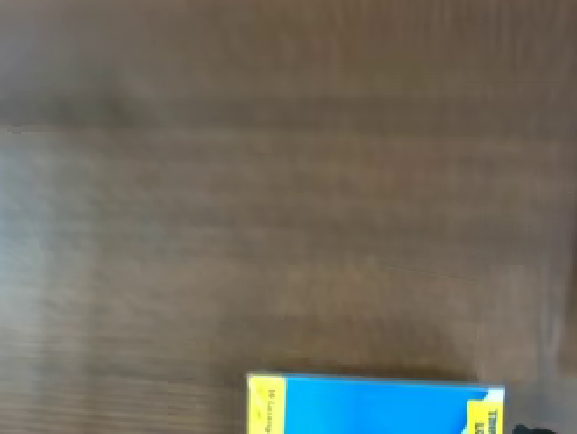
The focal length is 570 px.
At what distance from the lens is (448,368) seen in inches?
8.24

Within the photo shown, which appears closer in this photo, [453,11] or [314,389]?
[314,389]

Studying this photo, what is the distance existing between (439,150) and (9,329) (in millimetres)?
185

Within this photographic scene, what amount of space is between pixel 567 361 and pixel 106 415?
0.17 metres

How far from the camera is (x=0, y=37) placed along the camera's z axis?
0.791 feet

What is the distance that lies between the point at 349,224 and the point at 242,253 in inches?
1.68

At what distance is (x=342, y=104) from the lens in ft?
0.74

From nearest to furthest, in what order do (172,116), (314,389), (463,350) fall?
(314,389) → (463,350) → (172,116)

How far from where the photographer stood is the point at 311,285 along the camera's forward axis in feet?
0.71

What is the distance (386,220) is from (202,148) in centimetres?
7.7

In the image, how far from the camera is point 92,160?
0.755 feet

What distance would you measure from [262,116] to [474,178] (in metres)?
0.08

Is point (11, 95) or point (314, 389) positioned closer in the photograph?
point (314, 389)

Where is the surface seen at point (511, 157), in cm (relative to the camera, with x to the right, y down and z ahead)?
(8.2, -2.2, 21.9)

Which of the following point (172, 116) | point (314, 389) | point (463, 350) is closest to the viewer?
point (314, 389)

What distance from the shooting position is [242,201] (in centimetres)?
22.3

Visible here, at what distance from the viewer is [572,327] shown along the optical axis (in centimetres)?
20.8

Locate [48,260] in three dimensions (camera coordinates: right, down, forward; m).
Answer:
(-0.098, 0.018, 0.225)

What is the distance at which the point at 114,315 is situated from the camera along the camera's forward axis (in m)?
0.22

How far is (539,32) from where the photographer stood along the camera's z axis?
22.5 centimetres

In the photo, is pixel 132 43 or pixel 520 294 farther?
pixel 132 43

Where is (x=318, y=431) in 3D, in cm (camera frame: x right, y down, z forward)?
(0.9, 6.8, 18.0)

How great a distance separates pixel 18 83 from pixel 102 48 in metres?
0.04
